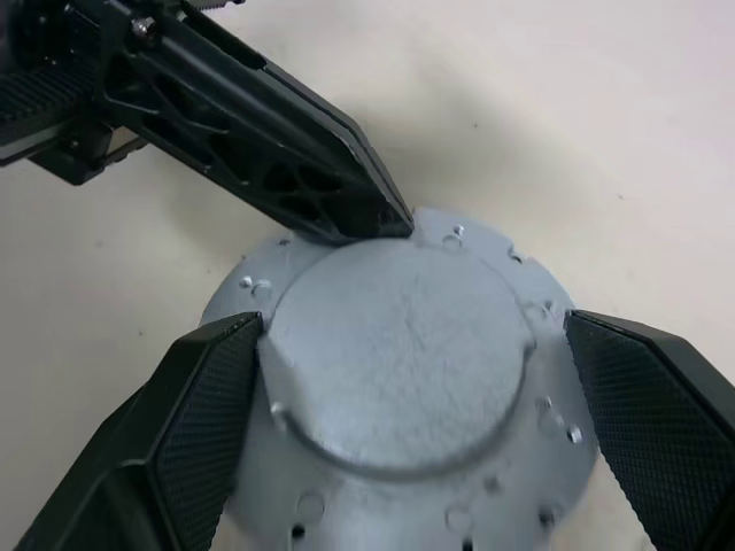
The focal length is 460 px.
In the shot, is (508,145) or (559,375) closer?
(559,375)

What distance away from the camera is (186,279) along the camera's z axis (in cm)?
15.0

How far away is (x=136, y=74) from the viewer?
0.302 ft

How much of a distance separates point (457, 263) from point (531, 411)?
36mm

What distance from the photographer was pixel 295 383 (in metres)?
0.090

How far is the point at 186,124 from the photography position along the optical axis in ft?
0.317

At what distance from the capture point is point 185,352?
0.075 metres

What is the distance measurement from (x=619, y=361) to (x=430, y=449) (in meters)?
0.037

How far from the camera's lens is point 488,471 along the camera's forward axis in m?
0.081

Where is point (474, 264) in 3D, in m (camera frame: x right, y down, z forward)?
(0.026, -0.003, 0.105)

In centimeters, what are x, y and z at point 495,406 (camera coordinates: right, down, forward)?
(2.5, 2.5, 8.6)

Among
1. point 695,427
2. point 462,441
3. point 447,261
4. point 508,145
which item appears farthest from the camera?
point 508,145

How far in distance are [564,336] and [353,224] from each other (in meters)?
0.056

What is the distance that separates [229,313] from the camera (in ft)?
0.335

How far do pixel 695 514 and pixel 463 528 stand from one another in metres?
0.034

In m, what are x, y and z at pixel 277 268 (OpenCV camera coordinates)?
(-0.020, -0.002, 0.108)

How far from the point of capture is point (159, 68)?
91mm

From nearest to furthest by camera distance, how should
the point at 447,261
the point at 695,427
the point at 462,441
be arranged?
the point at 695,427, the point at 462,441, the point at 447,261

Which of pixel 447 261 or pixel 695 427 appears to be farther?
pixel 447 261

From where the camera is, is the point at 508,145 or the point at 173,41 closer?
the point at 173,41

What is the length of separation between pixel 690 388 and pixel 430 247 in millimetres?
59

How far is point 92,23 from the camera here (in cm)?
8.8

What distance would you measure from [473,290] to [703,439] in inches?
1.93
